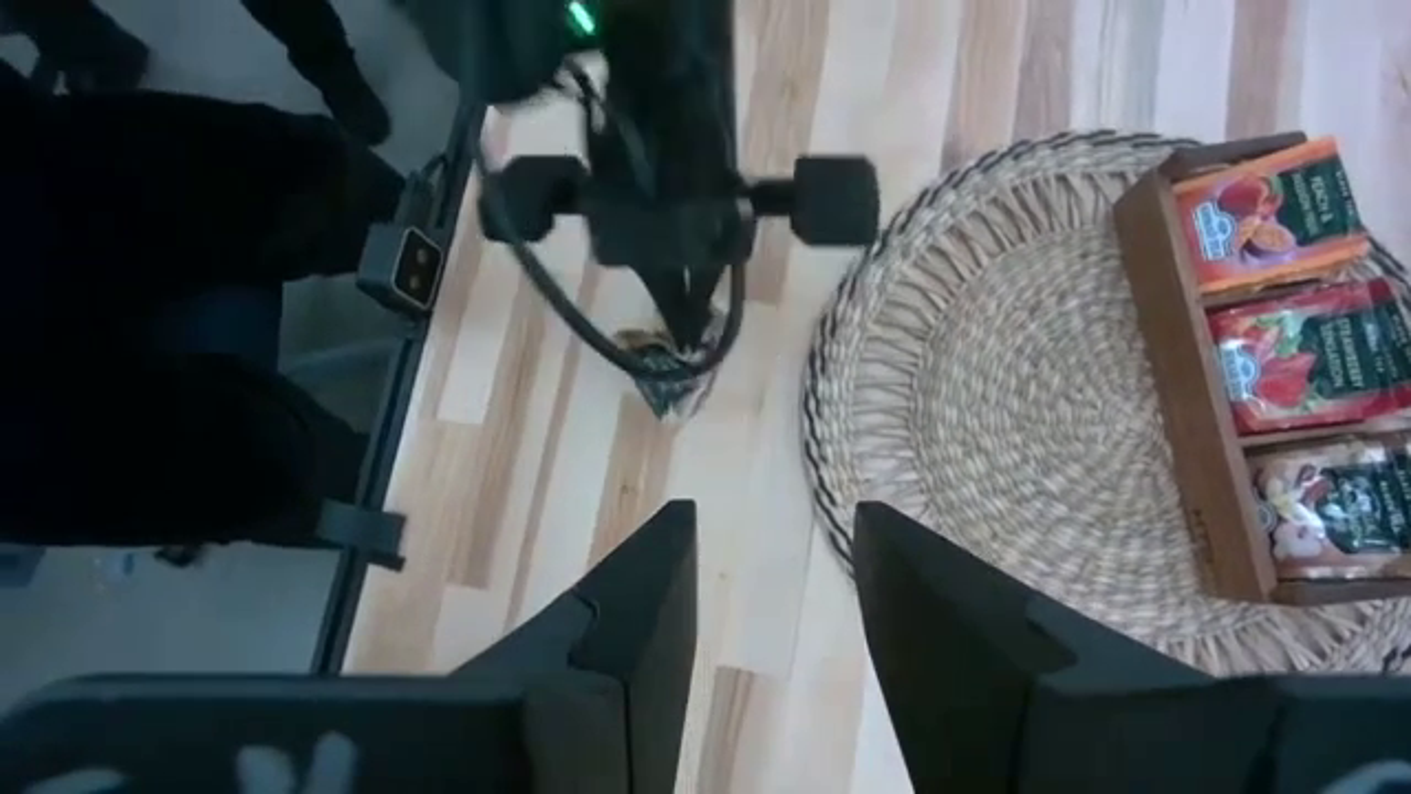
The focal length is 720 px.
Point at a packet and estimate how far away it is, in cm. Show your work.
Location: (1310, 345)
Edge pixels: (1302, 294), (1330, 425)
Apparent size = √((1330 - 1302)² + (425 - 294)²) = 134 px
True size ≈ 6.9 cm
Distance = focal length · true size / apparent size = 720 · 6.9 / 134 = 37.1 cm
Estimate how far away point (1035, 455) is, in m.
0.427
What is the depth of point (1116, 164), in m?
0.454
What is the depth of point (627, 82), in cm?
26.1
